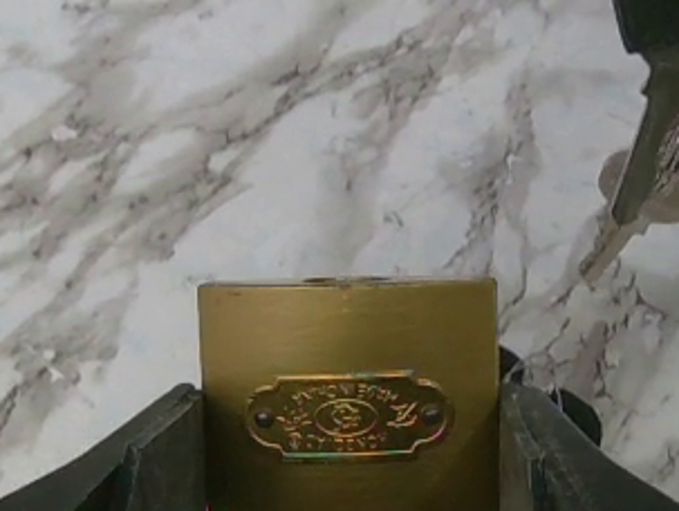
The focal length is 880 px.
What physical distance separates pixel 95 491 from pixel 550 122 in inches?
12.14

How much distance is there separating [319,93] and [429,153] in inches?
2.35

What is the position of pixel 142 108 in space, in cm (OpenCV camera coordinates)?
(-8.6, -6.4, 39.5)

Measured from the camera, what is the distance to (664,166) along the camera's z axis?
0.15 m

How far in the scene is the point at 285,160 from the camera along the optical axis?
37.0 centimetres

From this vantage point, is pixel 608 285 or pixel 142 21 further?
pixel 142 21

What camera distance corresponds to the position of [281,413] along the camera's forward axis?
0.14m

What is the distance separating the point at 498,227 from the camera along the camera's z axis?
0.34 metres

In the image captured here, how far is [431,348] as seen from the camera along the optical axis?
0.440 ft

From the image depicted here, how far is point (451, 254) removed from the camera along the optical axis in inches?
13.24

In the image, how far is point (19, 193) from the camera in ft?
1.22

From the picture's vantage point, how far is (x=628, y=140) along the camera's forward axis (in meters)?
0.36

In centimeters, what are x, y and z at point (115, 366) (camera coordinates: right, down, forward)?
(-8.1, 4.0, 32.2)

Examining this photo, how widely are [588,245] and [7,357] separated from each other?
22.1 cm

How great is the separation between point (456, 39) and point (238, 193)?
0.13 meters

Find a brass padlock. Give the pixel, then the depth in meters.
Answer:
[346,402], 0.134 meters

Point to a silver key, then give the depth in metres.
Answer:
[657, 142], 0.149 metres

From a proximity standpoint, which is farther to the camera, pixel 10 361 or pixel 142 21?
pixel 142 21

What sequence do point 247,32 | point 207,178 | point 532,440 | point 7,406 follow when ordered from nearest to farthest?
point 532,440
point 7,406
point 207,178
point 247,32
